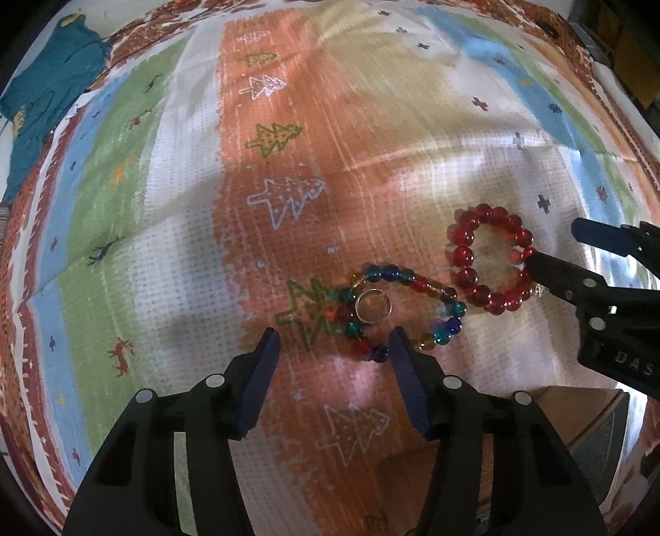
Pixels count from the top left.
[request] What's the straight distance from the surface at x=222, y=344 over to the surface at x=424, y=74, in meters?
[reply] 0.274 m
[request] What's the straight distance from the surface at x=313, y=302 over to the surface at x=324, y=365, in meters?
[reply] 0.033 m
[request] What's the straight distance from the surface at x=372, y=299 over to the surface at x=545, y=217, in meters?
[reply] 0.153 m
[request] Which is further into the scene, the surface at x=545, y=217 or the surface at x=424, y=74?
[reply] The surface at x=424, y=74
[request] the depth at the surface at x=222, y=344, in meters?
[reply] 0.119 m
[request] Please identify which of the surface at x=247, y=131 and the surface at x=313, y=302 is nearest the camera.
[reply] The surface at x=313, y=302
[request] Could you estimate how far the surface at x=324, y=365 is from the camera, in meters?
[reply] 0.121 m
